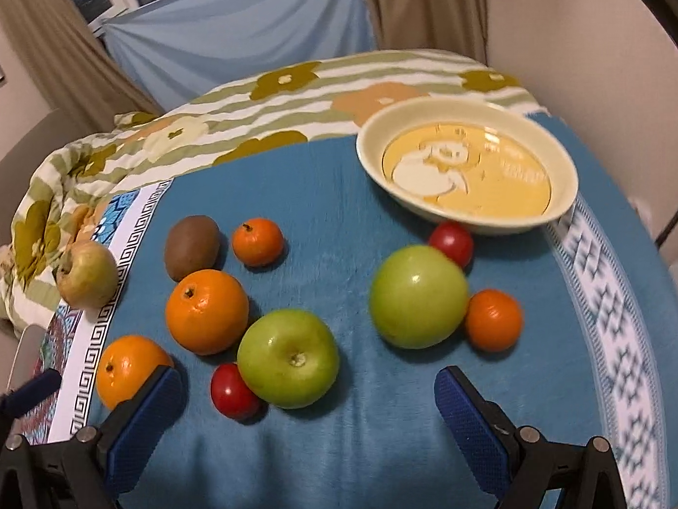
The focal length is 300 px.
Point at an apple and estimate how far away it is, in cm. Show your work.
Pixel: (287, 354)
Opposite edges: (260, 317), (317, 400)
Apparent size = √((317 - 260)² + (400 - 317)²) = 101 px
Real size ≈ 5.1 cm
Distance from the camera = focal length · real size / apparent size = 300 · 5.1 / 101 = 15.1 cm
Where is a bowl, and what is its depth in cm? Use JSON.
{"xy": [467, 161], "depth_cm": 23.4}
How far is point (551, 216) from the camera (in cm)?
14.7
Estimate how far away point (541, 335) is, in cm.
14.5
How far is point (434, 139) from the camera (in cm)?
26.1
